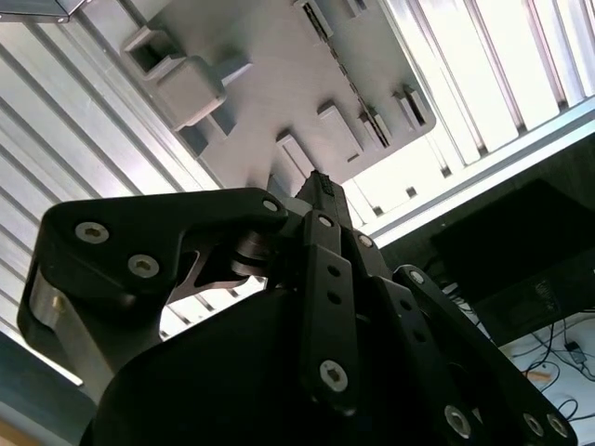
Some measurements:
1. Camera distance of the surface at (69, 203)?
The surface at (69, 203) has a depth from the camera of 78 millimeters.
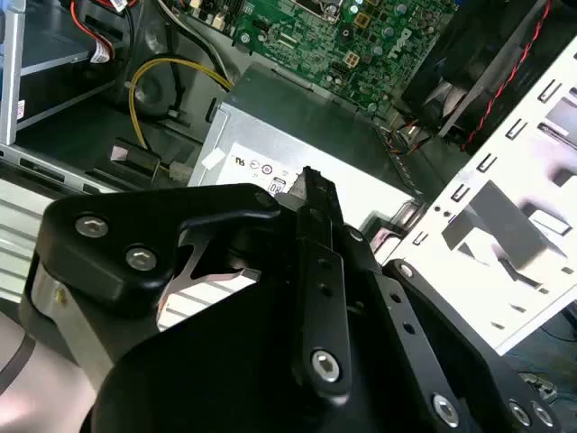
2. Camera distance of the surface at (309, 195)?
The surface at (309, 195) has a depth from the camera of 139 millimeters.
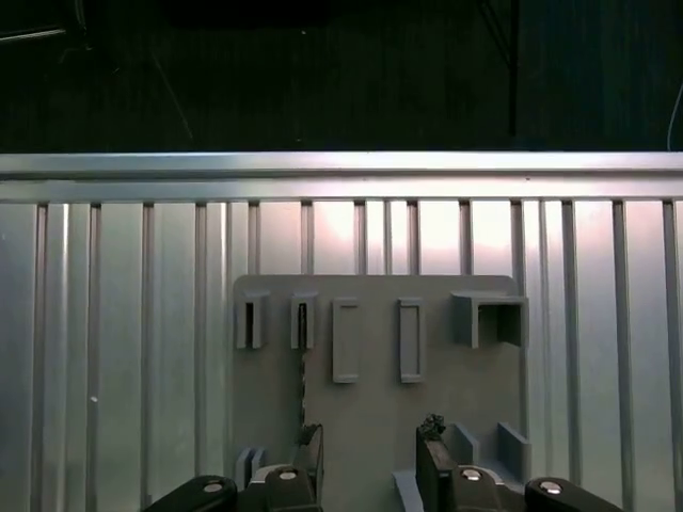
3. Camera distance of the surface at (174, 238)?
The surface at (174, 238) has a depth from the camera of 314 millimeters.
